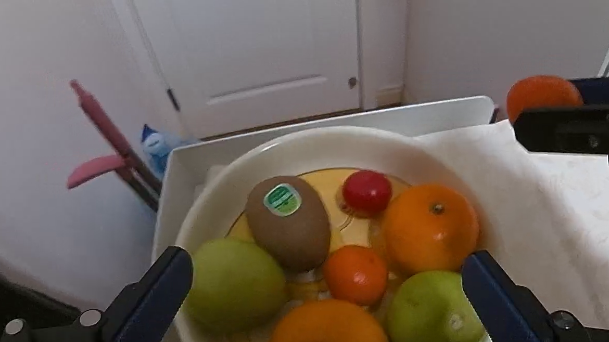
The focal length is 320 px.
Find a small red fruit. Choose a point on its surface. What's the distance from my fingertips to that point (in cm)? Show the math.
Where the fingertips would meet: pixel (328, 242), depth ≈ 13.1 cm
Small red fruit: pixel (366, 192), depth ≈ 19.9 cm
Forward = object depth - fingertip depth = 19.9 - 13.1 = 6.8 cm
Right of the fingertips ≈ 2.4 cm
Down from the fingertips ≈ -1.4 cm
Total distance = sqrt(forward^2 + right^2 + down^2) = sqrt(6.8^2 + 2.4^2 + (-1.4)^2) = 7.3 cm
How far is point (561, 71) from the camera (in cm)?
43.0
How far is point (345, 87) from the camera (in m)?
1.277
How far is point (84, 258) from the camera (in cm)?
54.7
